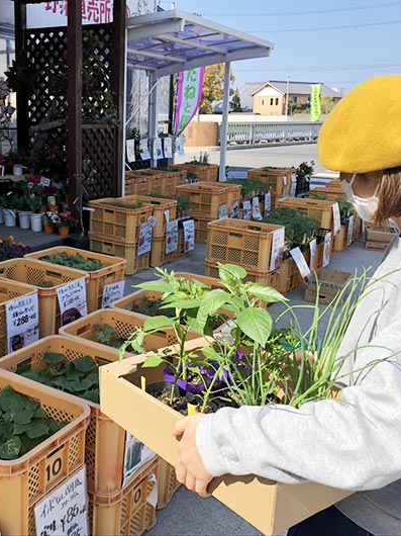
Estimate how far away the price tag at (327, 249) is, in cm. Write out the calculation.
Edges: (328, 231), (326, 266)
True span ≈ 37.2 cm
Apparent span = √((328 - 326)² + (266 - 231)²) = 35 px
Focal length ≈ 570 px
Distance = focal length · true span / apparent span = 570 · 37.2 / 35 = 605.8 cm
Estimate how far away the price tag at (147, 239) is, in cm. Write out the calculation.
Edges: (148, 218), (143, 255)
True span ≈ 38.0 cm
Apparent span = √((148 - 143)² + (255 - 218)²) = 37 px
Distance = focal length · true span / apparent span = 570 · 38.0 / 37 = 585.4 cm
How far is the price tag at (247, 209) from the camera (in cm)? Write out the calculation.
Edges: (246, 200), (247, 220)
True span ≈ 27.6 cm
Apparent span = √((247 - 246)² + (220 - 200)²) = 20 px
Distance = focal length · true span / apparent span = 570 · 27.6 / 20 = 786.6 cm
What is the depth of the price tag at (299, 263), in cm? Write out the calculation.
Edges: (293, 248), (308, 279)
True span ≈ 28.5 cm
Apparent span = √((308 - 293)² + (279 - 248)²) = 34 px
Distance = focal length · true span / apparent span = 570 · 28.5 / 34 = 477.8 cm
